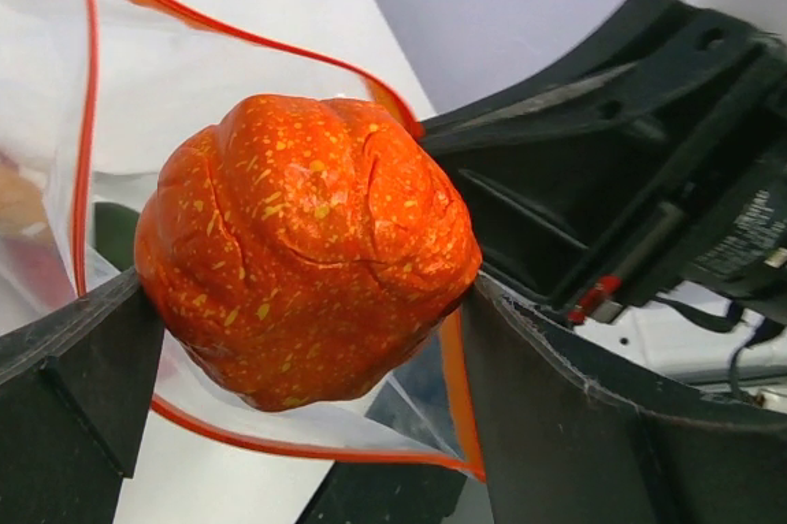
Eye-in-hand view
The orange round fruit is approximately 6.5 centimeters in width.
